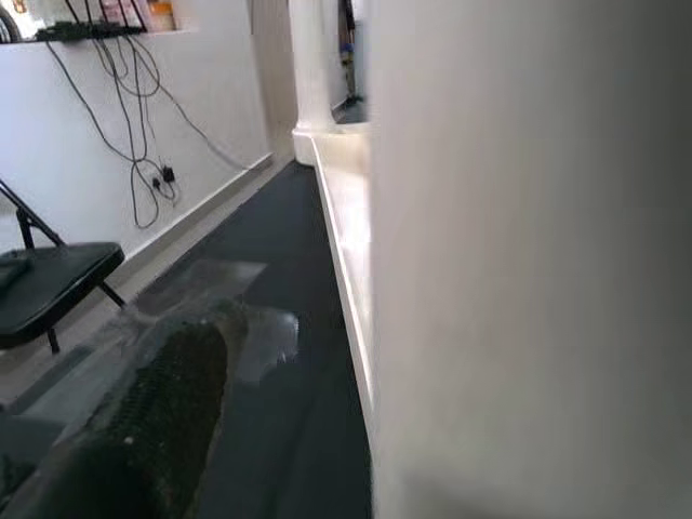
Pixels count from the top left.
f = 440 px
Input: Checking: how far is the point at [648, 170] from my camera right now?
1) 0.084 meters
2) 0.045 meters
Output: 1
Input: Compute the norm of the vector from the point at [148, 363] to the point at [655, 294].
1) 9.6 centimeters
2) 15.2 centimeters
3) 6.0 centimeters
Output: 1
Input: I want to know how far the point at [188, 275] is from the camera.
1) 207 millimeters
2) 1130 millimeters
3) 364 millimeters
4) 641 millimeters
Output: 3
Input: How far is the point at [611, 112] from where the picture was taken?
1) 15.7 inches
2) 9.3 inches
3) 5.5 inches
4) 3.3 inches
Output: 4
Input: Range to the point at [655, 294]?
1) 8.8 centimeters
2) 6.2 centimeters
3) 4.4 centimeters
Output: 1
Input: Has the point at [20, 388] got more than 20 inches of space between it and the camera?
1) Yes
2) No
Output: 2
